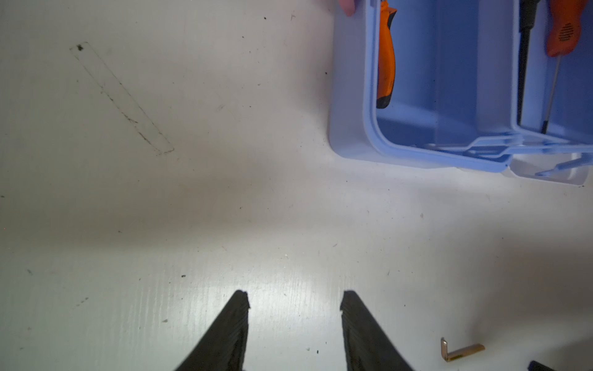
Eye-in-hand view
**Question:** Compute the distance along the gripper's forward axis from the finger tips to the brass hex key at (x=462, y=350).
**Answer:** About 3.0 inches.

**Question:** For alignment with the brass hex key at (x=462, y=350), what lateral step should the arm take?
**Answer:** Close to 8.0 inches to the right.

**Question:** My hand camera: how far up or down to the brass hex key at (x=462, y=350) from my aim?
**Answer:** Around 7.5 inches down, I think.

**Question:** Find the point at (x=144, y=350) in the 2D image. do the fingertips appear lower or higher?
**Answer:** The fingertips are higher in the 2D image.

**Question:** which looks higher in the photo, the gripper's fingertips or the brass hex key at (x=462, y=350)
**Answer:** The gripper's fingertips are higher in the photo.

